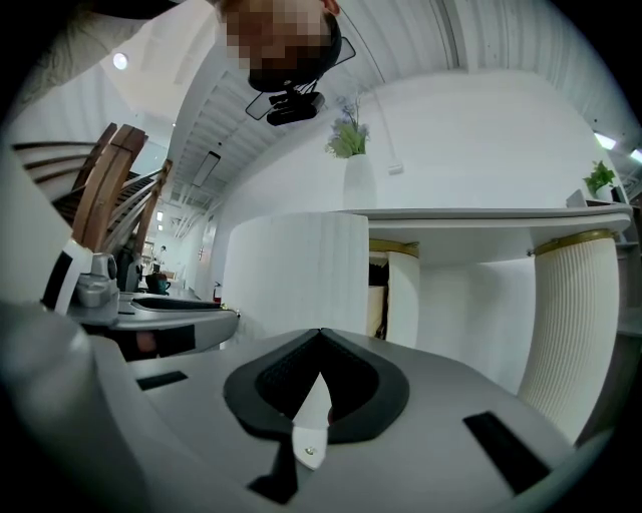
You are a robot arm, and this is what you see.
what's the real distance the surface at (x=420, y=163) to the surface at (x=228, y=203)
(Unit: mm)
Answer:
2882 mm.
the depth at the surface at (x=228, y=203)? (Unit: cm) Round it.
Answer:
244 cm.
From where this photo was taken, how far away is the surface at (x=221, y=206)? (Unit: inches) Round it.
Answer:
105 in.
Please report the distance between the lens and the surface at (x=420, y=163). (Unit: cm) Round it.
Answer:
73 cm.
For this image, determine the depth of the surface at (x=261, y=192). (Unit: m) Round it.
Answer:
1.73 m.
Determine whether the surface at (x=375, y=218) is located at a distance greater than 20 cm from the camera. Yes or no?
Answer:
Yes.
